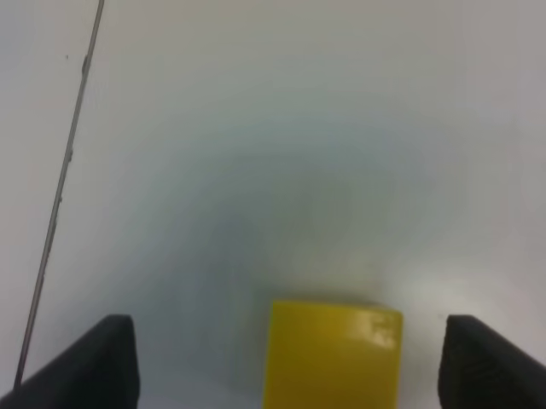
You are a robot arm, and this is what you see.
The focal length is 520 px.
### Estimate the camera's range to the point at <496, 395>. (in inches) Leave out the unit.
3.6

### How far off is the point at <75, 366> from whoever took this picture, in inches? Leave out the unit.
3.6

### In this picture, how far from the camera is the point at <357, 14>, in inches? Leave out the unit.
8.5

### Estimate the true distance between the point at <357, 14> and the point at <496, 395>. (in inches) Leave out the unit.
6.6

### I need the actual distance from the point at <153, 260> to the point at <45, 132>, not the on-screen one. (in inches) Leave out the unit.
2.8

